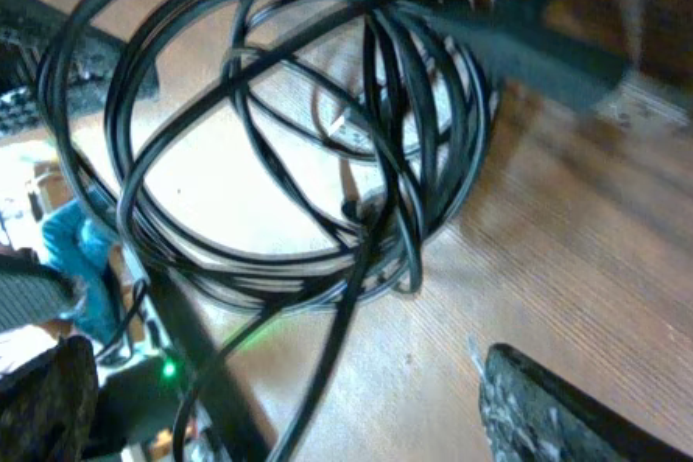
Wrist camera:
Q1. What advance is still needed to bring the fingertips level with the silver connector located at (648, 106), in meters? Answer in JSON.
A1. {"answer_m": 0.028}

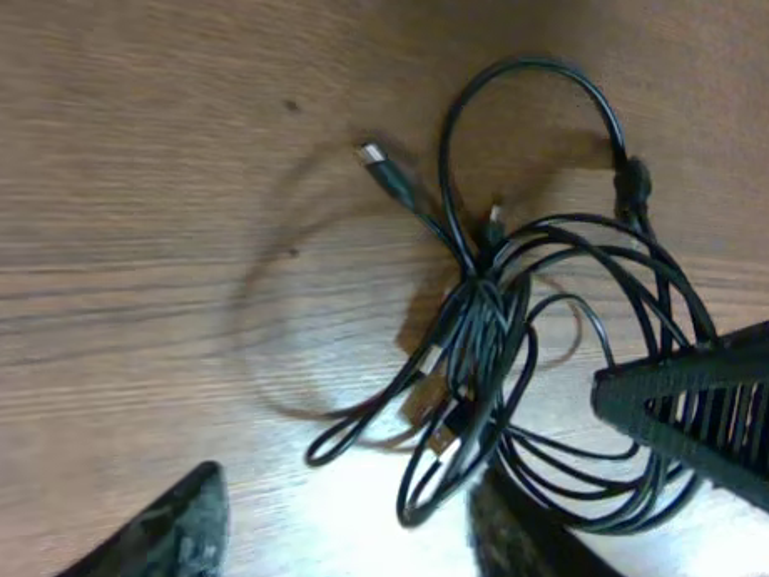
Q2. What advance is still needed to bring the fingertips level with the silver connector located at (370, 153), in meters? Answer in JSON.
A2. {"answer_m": 0.129}

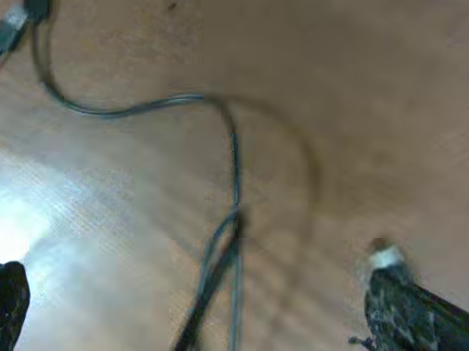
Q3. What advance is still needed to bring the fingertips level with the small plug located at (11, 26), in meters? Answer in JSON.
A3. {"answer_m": 0.168}

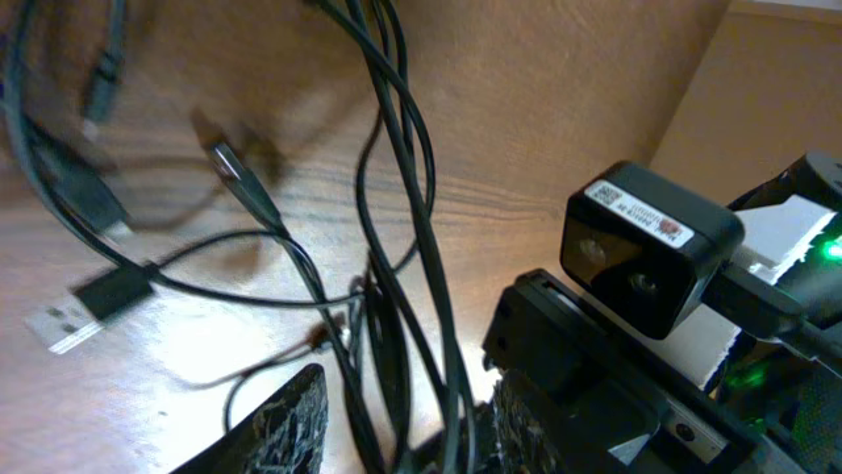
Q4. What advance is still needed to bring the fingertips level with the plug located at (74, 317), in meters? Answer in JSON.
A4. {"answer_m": 0.054}

